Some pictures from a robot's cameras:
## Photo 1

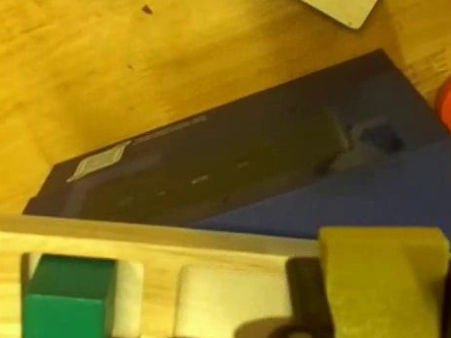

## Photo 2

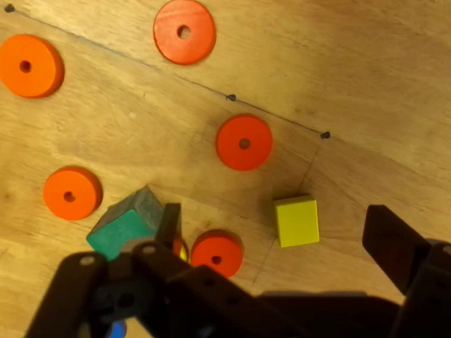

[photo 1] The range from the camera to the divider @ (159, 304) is 23 centimeters.
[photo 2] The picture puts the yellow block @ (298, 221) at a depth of 23 centimeters.
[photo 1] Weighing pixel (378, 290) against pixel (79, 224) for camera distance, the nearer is pixel (378, 290).
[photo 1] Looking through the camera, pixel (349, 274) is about 16 centimeters away.
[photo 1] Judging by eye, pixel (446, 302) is 16 centimeters from the camera.
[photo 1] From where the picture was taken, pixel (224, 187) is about 25 centimeters away.
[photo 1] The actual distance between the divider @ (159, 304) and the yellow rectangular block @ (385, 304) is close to 9 centimeters.
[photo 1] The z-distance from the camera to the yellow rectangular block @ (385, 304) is 16 centimeters.
